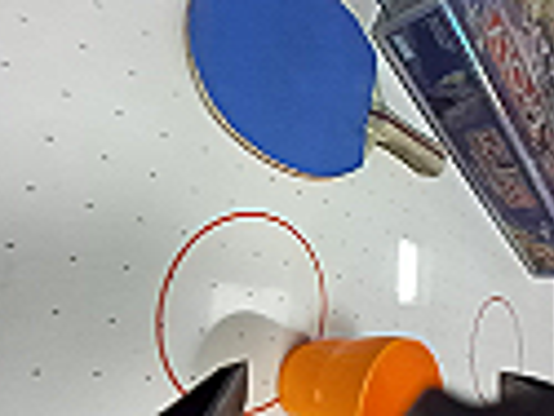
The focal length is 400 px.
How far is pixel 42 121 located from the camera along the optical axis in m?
0.194

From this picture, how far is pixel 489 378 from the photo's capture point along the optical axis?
425 mm

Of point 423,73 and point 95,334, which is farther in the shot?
point 423,73

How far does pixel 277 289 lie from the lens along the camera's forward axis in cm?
26.5

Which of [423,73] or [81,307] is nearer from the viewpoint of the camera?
[81,307]

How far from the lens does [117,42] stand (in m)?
0.219

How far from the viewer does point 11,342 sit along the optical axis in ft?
0.583

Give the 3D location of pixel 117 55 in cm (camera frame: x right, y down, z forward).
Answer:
(-8.4, -8.1, 21.8)

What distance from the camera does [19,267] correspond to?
0.182m

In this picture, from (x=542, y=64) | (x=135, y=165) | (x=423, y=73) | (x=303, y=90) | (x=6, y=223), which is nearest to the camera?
(x=6, y=223)

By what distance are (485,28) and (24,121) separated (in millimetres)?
357

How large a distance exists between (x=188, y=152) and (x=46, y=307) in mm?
106

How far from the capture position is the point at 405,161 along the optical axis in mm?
358

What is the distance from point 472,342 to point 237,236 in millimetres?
304

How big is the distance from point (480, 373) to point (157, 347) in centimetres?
35.7

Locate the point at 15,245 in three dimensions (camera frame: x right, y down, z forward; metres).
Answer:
(-0.114, 0.016, 0.183)

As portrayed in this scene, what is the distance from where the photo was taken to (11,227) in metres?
0.182

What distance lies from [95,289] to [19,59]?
11.2 cm

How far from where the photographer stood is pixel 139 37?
227mm

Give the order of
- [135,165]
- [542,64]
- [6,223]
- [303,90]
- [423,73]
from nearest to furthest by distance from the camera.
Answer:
[6,223] → [135,165] → [303,90] → [423,73] → [542,64]

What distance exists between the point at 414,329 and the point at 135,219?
260 mm

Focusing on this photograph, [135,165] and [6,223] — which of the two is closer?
[6,223]

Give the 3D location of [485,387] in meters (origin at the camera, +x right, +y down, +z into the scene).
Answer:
(0.223, 0.193, 0.418)
